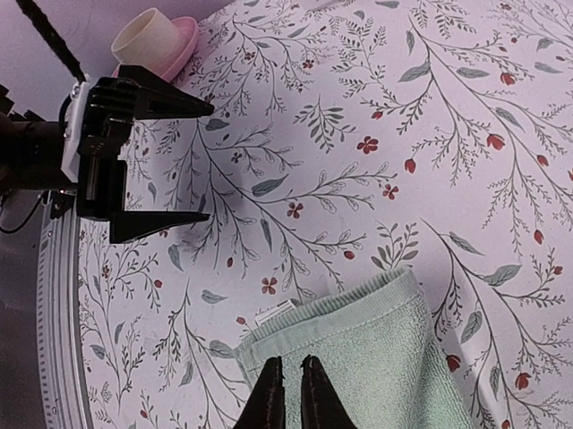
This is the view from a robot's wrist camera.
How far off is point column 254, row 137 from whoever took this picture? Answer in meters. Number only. 0.29
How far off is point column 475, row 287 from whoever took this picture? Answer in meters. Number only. 0.17
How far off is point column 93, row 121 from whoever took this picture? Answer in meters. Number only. 0.12
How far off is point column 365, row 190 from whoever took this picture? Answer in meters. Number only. 0.22
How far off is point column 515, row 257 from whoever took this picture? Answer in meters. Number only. 0.16
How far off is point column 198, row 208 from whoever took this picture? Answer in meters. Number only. 0.28
